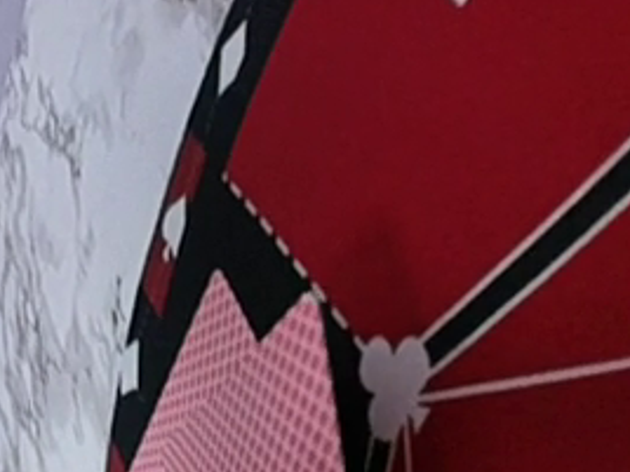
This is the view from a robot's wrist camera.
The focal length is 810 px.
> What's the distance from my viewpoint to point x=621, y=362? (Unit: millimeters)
85 millimeters
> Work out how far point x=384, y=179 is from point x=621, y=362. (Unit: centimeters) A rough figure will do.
5 centimeters
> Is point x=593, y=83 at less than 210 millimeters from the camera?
Yes
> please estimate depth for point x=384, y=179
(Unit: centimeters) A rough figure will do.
12 centimeters
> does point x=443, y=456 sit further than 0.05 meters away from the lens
Yes
